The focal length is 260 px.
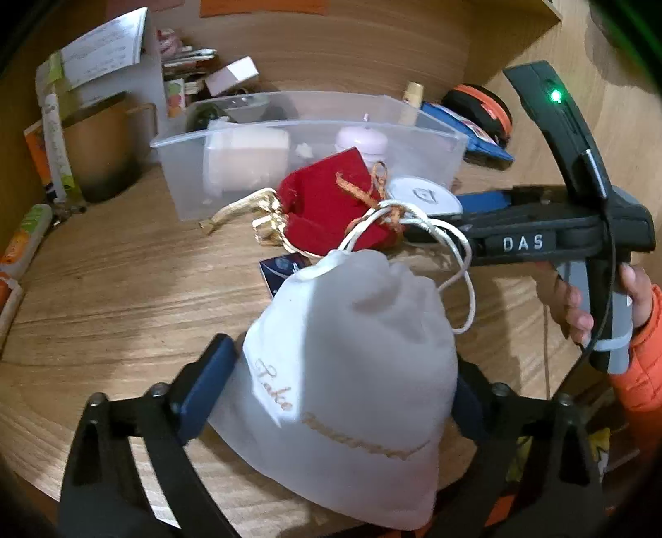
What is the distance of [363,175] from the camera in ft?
0.54

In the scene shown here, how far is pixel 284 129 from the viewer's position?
0.15 metres

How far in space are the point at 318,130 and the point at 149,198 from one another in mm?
183

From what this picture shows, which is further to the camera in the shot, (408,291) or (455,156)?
(455,156)

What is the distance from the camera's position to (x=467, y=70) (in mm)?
363

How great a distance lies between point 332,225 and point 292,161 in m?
0.06

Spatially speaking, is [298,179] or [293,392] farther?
[298,179]

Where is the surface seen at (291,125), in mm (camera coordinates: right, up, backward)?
(-27, 96, -150)

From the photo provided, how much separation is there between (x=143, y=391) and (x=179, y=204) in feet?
0.45

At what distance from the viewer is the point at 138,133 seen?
0.21m

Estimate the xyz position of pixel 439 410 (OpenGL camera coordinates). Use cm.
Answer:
(3.7, -4.8, -7.1)

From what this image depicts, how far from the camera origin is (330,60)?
1.075 ft

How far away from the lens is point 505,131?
0.32m

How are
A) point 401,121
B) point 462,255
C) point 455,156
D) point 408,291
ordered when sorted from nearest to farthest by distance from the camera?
point 408,291, point 462,255, point 455,156, point 401,121

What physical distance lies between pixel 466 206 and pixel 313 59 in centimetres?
35.1

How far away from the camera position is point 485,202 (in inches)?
7.46

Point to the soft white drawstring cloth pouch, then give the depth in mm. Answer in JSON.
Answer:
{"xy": [352, 352], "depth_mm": 73}

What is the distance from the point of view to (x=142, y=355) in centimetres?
10.5
